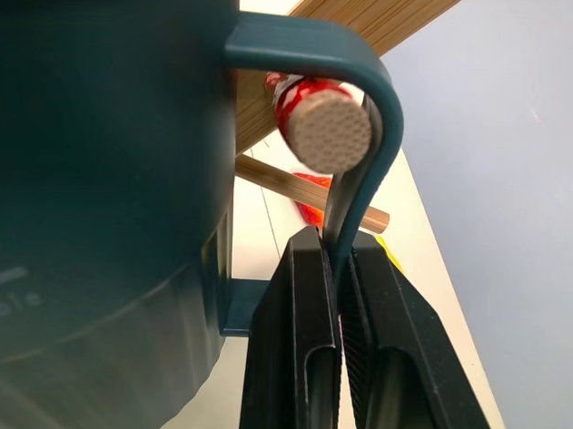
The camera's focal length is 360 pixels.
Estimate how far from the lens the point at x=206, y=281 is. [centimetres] 8.1 cm
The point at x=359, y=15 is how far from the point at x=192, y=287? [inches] 3.2 in
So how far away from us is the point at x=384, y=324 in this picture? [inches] 2.4 in
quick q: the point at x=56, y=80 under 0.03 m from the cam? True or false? false
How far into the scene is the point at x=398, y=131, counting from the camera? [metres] 0.060 m
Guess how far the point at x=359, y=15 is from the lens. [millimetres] 94 mm
